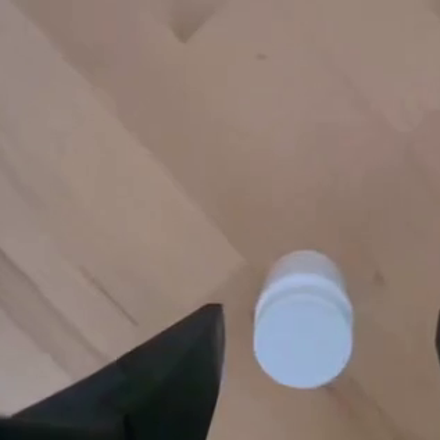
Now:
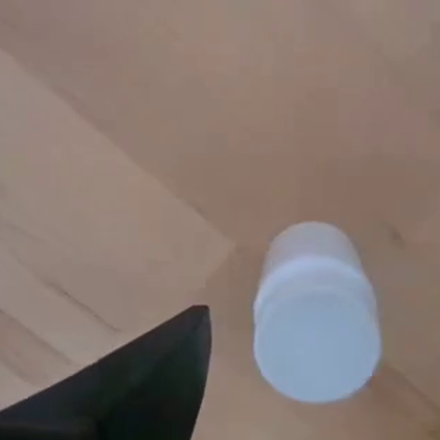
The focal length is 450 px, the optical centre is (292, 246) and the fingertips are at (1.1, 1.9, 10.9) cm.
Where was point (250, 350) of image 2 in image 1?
[250, 341]
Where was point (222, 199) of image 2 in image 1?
[240, 222]
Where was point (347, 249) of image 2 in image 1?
[337, 275]
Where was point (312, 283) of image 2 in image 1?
[307, 294]
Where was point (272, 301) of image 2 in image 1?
[273, 303]
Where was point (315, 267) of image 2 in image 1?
[310, 282]
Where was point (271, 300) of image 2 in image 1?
[272, 302]
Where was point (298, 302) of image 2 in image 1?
[293, 305]
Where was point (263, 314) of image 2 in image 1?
[265, 311]
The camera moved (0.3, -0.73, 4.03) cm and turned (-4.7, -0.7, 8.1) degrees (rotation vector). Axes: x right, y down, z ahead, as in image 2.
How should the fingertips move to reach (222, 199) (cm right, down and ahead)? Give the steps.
Match in image 1: (240, 222)
Lens distortion: small
Without the rotation = (240, 222) rotated by (4.7, 0.7, -8.1) degrees = (240, 192)
Shift in x = 240 - 222 = 18 px
Pixels from centre = 240 - 292 = -52 px
Depth = (focal length · move right - pixels from centre · move ahead) / shift = (450 · 0.3 - (-52) · 4.03) / 18 = (135 - (-209.56)) / 18 = 344.56 / 18 = 19.1 cm
Right of the camera = (x - centre x) · depth / focal length = (222 - 292) · 19.1 / 450 = -3.0 cm
Down from the camera = (y - centre y) · depth / focal length = (199 - 246) · 19.1 / 450 = -2.0 cm
Offset = (right, down, depth) - fingertips = (-3.0, -2.0, 19.1) - (1.1, 1.9, 10.9) = (-4.1, -3.9, 8.2) cm
Between the fingers? no
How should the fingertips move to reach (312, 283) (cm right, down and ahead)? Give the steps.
Match in image 1: (307, 294)
Lens distortion: small
Without the rotation = (307, 294) rotated by (4.7, 0.7, -8.1) degrees = (316, 254)
Shift in y = 254 - 283 = -29 px
Pixels from centre = 254 - 246 = 8 px
Depth = (focal length · move down - pixels from centre · move ahead) / shift = (450 · (-0.73) - 8 · 4.03) / (-29) = (-328.5 - 32.24) / (-29) = -360.74 / (-29) = 12.4 cm
Right of the camera = (x - centre x) · depth / focal length = (312 - 292) · 12.4 / 450 = 0.6 cm
Down from the camera = (y - centre y) · depth / focal length = (283 - 246) · 12.4 / 450 = 1.0 cm
Offset = (right, down, depth) - fingertips = (0.6, 1.0, 12.4) - (1.1, 1.9, 10.9) = (-0.5, -0.9, 1.5) cm
Between the fingers? no
